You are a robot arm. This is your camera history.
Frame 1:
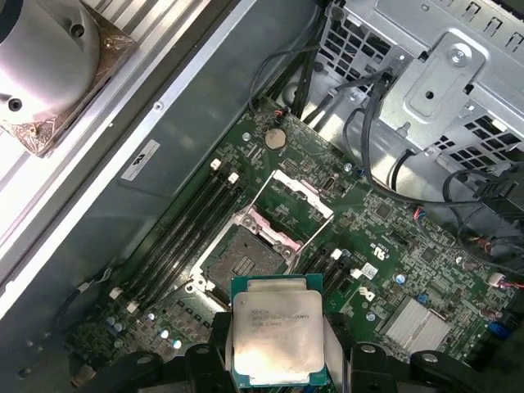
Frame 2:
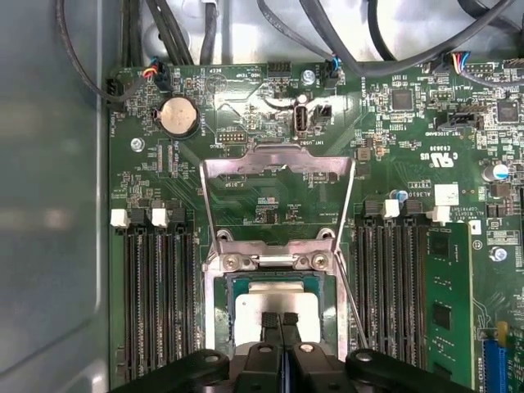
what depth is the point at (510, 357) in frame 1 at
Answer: 26.2 cm
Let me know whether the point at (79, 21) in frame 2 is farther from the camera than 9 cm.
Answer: yes
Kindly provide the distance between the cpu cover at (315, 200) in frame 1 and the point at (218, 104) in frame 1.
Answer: 12.5 cm
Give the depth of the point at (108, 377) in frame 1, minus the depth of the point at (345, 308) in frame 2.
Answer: -7.6 cm
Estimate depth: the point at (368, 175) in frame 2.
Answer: 17.7 cm
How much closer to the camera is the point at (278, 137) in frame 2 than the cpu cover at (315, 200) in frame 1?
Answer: 12.8 cm
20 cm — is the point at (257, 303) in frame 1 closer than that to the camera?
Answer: yes
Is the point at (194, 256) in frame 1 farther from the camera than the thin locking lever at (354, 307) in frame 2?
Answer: yes
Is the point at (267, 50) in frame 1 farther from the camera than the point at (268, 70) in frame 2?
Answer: yes
